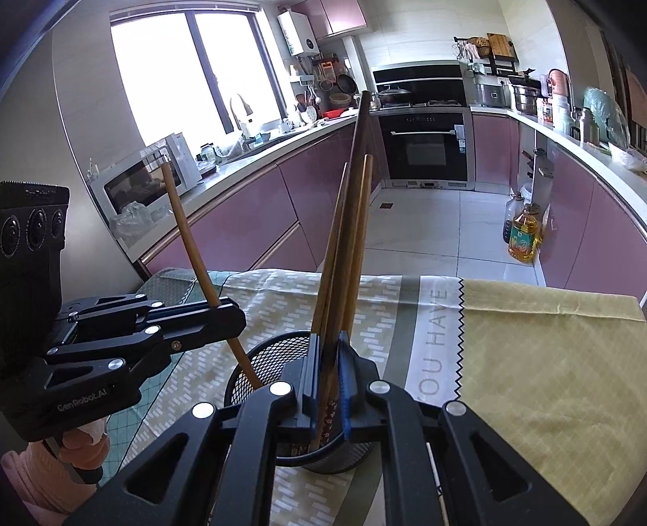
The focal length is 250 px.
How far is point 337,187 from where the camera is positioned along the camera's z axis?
5.064ft

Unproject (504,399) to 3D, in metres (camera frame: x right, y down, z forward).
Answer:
(0.158, 0.106, 0.158)

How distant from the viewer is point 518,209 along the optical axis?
112.7 centimetres

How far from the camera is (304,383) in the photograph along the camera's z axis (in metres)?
0.09

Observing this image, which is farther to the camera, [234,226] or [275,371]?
[234,226]

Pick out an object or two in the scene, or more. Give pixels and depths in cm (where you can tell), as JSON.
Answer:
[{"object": "black mesh cup", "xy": [275, 360]}, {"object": "patterned tablecloth", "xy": [283, 300], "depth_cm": 32.3}, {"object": "plain yellow-green panel", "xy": [542, 348]}]

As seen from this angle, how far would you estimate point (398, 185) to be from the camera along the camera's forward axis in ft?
7.24

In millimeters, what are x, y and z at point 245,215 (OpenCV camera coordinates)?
(-311, -253, 915)

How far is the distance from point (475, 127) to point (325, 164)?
133.5cm

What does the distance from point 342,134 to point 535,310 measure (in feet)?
5.57

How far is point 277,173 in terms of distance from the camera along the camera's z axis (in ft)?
3.38

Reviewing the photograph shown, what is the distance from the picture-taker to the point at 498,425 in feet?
0.47

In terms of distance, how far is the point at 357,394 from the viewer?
0.256ft

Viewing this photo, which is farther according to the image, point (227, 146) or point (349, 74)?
point (349, 74)

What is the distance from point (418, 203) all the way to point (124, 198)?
2.00m

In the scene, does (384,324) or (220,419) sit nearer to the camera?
(220,419)

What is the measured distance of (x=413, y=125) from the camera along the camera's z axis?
1724mm

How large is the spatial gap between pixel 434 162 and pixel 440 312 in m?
2.13
